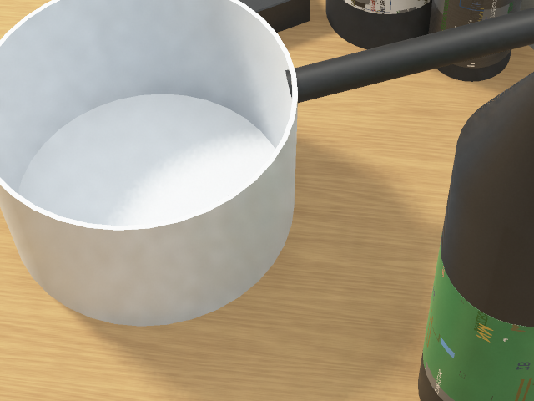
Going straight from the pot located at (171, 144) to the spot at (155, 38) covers 7.6 cm.
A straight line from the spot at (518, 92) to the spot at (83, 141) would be 41.3 cm long.
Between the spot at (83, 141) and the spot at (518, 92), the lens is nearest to the spot at (518, 92).
